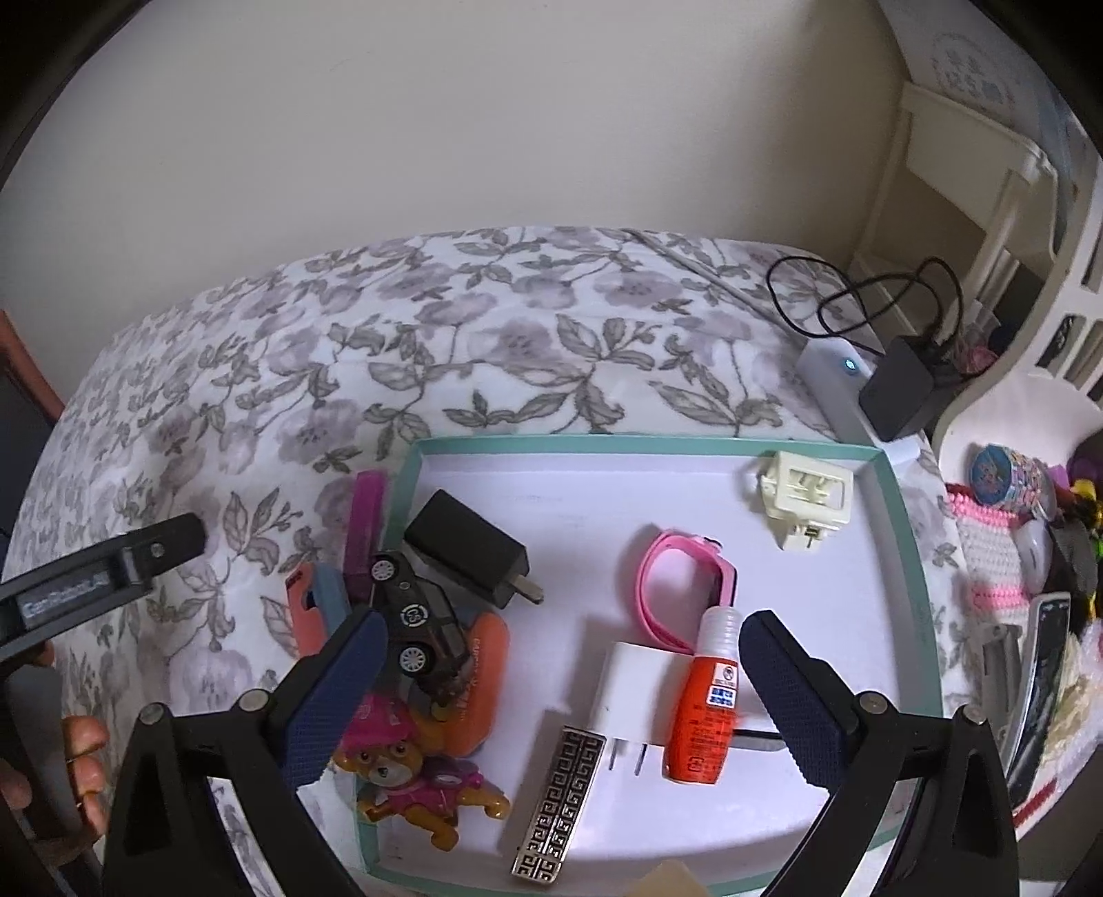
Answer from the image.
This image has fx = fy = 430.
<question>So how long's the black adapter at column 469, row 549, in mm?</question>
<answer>I'd say 69 mm.</answer>
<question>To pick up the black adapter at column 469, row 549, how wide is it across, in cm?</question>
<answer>About 3.0 cm, judging by the image.</answer>
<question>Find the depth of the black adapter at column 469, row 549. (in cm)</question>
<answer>Close to 18.2 cm.</answer>
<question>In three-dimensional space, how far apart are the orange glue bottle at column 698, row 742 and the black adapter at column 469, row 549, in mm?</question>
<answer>About 125 mm, straight-line.</answer>
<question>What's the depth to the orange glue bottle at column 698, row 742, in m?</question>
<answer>About 0.131 m from the camera.</answer>
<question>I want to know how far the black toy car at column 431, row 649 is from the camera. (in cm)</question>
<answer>14.6 cm or so.</answer>
